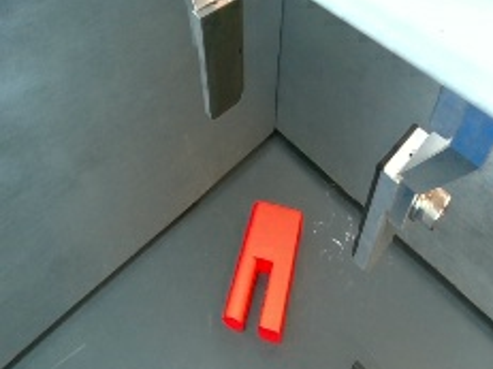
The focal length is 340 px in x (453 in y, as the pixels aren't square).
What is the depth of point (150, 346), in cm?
29.4
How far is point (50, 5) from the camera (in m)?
0.283
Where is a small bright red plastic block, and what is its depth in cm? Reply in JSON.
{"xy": [272, 239], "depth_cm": 32.1}
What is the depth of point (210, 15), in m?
0.127
